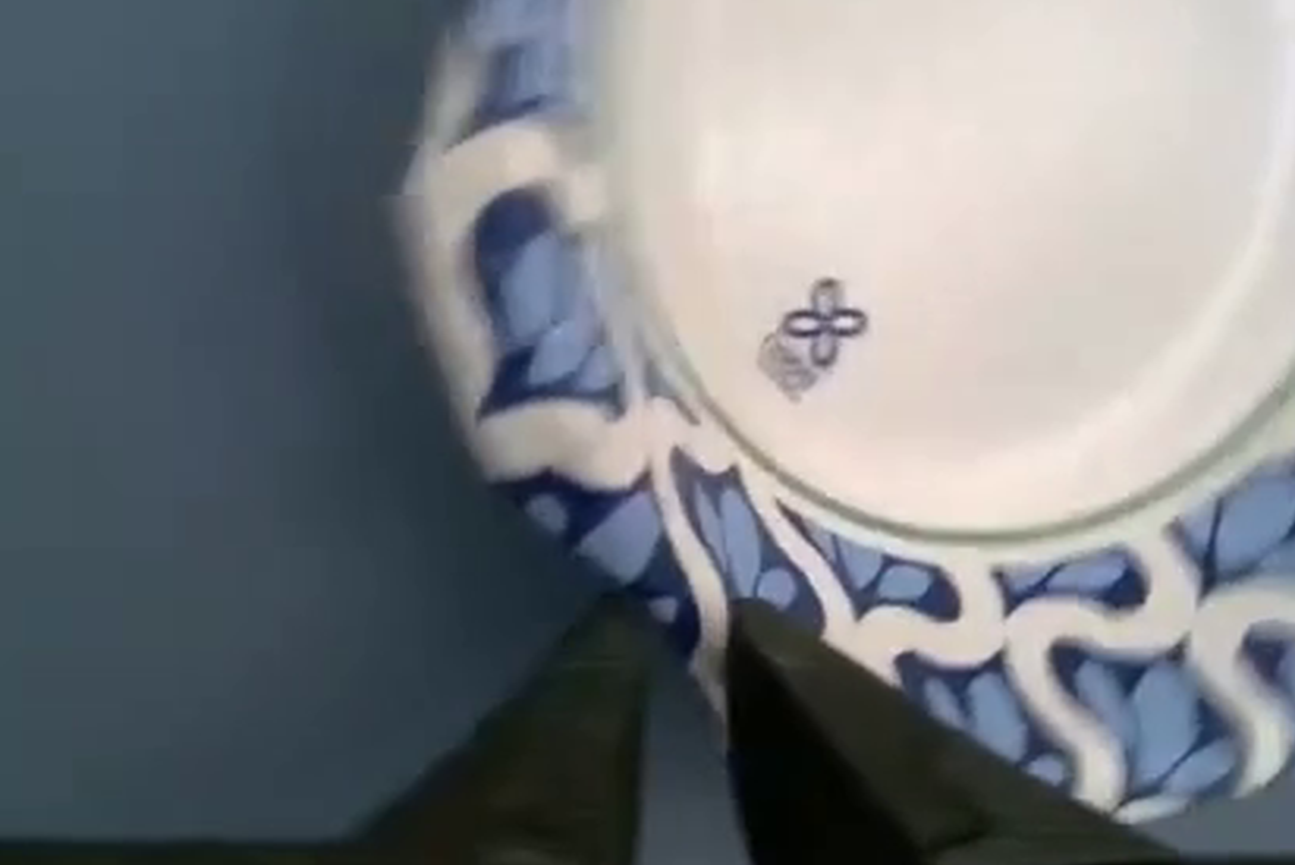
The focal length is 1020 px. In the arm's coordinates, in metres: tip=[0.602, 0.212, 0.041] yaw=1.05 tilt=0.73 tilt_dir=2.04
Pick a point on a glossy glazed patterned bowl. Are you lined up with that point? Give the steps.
Glossy glazed patterned bowl: pixel (1016, 300)
Where the gripper would land if lowered vertically: (673, 637)
Gap right in the image ≈ 0.055 m
Gap up in the image ≈ 0.048 m
Image right, in the arm's axes = (cos(yaw), sin(yaw)) = (cos(1.05), sin(1.05)) = (0.498, 0.867)
Image up, in the arm's axes = (-sin(yaw), cos(yaw)) = (-0.867, 0.498)
Move = gap right × image right + gap up × image up = 0.055 × (0.498, 0.867) + 0.048 × (-0.867, 0.498) = (-0.014, 0.072) m
Goal = tip + move = (0.602, 0.212) + (-0.014, 0.072) = (0.588, 0.284) m
Distance to move = √((-0.014)² + 0.072²) = 0.073 m
Lined up (within 0.02 m)? 0.073 ≥ 0.02, so no
